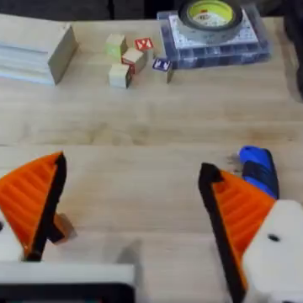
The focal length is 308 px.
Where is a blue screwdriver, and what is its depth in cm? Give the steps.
Location: (258, 168)
Edges: (241, 175), (275, 169)
Size in pixels = sqrt((275 - 241)^2 + (175 - 169)^2) = 35 px
Real size ≈ 4.5 cm
Depth = focal length * real size / size in pixels = 308 * 4.5 / 35 = 39.6 cm
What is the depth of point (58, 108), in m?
0.529
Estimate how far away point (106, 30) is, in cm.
63.5
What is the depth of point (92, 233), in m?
0.412
